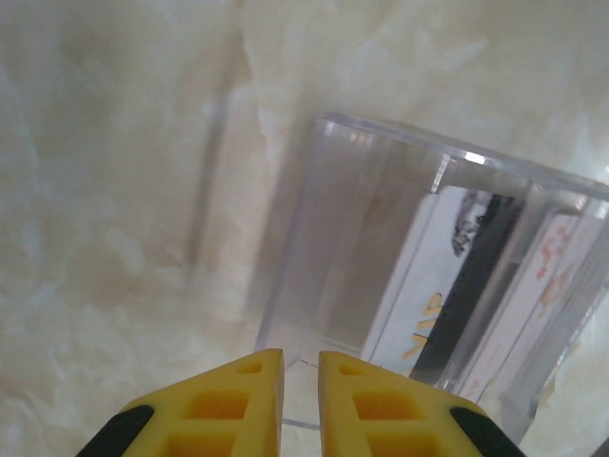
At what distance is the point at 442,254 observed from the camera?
0.114 m

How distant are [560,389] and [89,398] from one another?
25.5 cm

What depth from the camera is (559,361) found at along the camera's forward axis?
16.9 centimetres

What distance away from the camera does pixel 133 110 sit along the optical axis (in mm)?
166

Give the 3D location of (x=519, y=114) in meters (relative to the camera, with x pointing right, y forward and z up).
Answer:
(0.085, 0.142, 0.045)

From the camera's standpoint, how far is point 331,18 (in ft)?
0.469

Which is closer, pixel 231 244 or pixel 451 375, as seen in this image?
pixel 451 375

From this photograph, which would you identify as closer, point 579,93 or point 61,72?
point 579,93

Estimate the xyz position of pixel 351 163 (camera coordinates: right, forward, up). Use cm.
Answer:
(2.2, 15.8, 2.9)

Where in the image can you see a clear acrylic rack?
(332, 219)

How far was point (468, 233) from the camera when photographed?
117 millimetres

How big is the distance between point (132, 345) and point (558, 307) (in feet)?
0.696

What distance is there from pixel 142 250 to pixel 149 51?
0.303 ft

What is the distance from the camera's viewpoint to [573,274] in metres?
0.156

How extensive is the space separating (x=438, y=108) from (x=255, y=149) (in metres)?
0.077

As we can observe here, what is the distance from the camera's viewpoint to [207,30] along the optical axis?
5.97 inches

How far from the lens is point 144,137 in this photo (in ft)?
0.556
